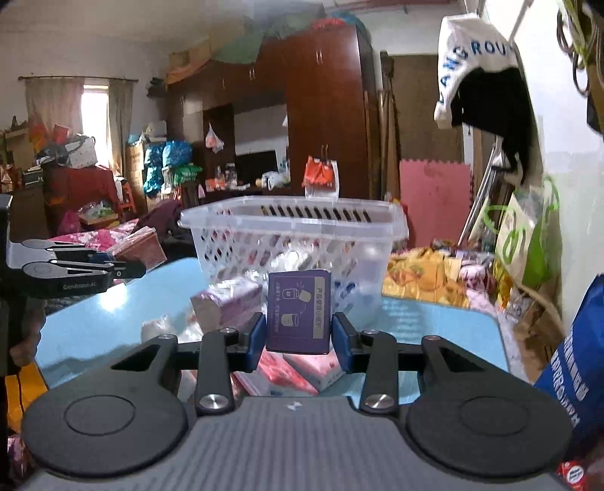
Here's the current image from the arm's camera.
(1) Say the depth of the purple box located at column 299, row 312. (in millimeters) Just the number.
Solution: 126
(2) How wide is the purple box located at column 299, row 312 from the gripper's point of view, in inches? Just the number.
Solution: 1.2
